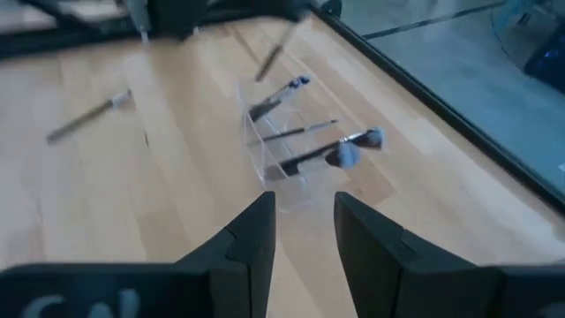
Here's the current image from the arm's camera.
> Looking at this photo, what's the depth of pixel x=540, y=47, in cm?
251.7 centimeters
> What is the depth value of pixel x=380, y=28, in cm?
280.1 centimeters
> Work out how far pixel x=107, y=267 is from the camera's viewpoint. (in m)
0.037 meters
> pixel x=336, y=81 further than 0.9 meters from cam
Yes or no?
No
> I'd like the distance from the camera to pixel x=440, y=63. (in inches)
98.7 inches
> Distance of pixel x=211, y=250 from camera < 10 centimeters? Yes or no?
Yes
